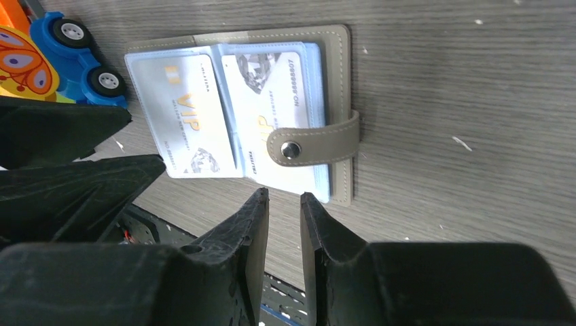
The card holder at column 297, row 146 lies at roughly 14 centimetres from the camera.
The horizontal offset in the image from the tool tip to the whitish credit card at column 174, row 81 is 7 centimetres left.
Looking down the gripper's axis, the fingertips are behind the whitish credit card at column 174, row 81 by 7 centimetres.
Looking down the gripper's axis, the fingertips are behind the blue toy car by 12 centimetres.
The sideways correction needed to align the end effector with the blue toy car is 16 centimetres left.
